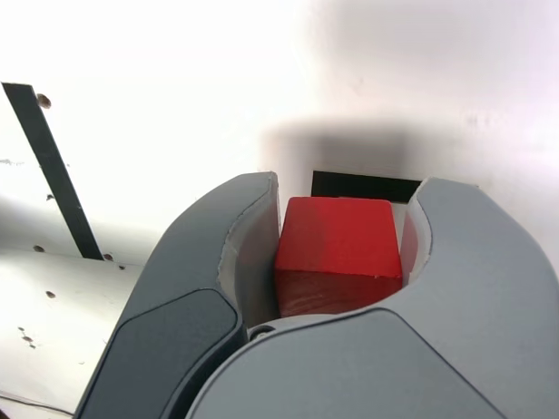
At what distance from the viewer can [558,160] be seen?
0.19m

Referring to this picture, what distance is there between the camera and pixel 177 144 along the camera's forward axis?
0.22 meters

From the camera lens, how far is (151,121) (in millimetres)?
210

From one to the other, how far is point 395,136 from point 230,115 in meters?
0.09

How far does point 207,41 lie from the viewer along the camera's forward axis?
0.18 metres

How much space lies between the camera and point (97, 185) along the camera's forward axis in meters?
0.25

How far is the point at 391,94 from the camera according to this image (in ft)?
0.60

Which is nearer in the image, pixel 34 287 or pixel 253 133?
pixel 253 133

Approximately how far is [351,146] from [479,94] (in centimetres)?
6.8

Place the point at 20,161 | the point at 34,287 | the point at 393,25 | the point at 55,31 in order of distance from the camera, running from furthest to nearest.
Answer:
1. the point at 34,287
2. the point at 20,161
3. the point at 55,31
4. the point at 393,25

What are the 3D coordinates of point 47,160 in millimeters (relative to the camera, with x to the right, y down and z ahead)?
(-159, -34, 239)

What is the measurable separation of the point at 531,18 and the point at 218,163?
0.17 meters

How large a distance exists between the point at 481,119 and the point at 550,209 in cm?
7.7

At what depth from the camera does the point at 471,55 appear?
0.17 meters

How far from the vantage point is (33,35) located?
18.8 cm

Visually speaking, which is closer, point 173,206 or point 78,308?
point 173,206

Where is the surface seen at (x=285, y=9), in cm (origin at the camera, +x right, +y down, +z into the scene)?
(0.3, -9.4, 16.5)

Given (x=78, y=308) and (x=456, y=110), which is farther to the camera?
(x=78, y=308)

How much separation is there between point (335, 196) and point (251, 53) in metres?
0.10

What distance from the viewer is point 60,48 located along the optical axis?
19.1 cm

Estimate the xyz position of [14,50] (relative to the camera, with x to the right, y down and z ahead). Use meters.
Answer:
(-0.149, -0.089, 0.195)

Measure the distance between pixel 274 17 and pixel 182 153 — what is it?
0.10m

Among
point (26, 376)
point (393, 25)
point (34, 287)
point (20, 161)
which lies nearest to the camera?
point (393, 25)
